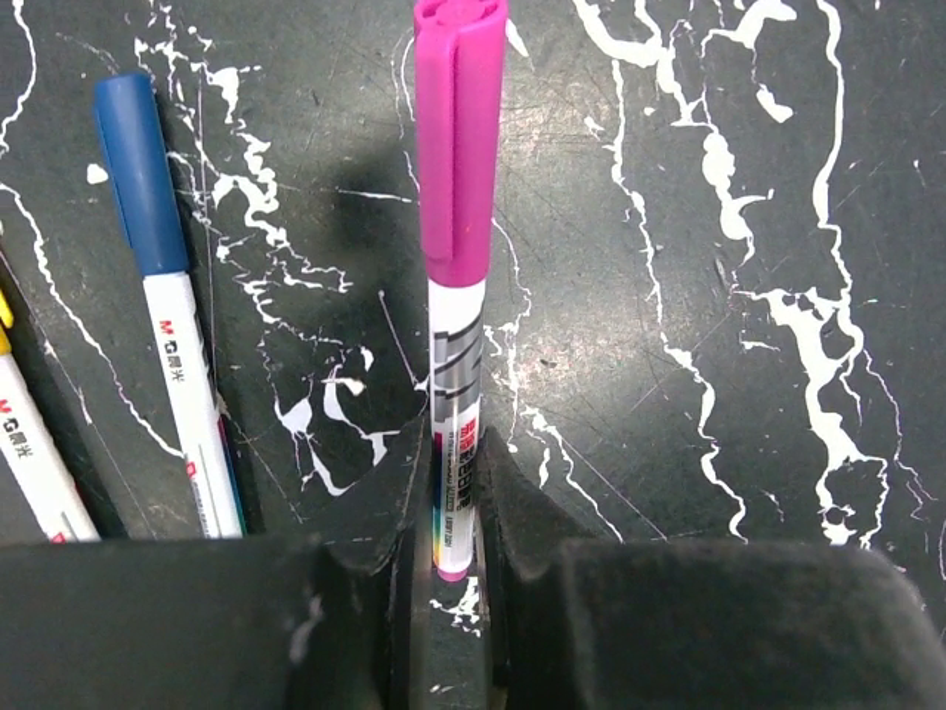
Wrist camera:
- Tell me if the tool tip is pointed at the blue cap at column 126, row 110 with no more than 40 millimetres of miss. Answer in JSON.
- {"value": false}
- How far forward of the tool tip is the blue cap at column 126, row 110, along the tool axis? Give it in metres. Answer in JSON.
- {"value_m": 0.036}
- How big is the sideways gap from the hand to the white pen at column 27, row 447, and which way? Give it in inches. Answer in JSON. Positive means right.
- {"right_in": -4.0}
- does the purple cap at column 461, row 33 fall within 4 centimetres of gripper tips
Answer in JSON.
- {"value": false}
